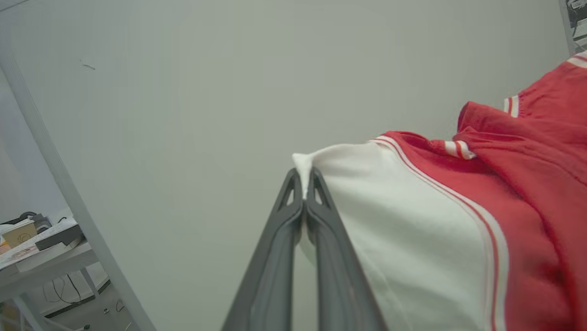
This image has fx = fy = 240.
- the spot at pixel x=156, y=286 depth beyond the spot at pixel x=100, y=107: 7.7 cm
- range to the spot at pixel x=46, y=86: 24.1 cm
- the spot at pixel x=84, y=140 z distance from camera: 22.8 cm
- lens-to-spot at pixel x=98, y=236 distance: 26.0 cm
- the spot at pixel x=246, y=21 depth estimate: 31.5 cm
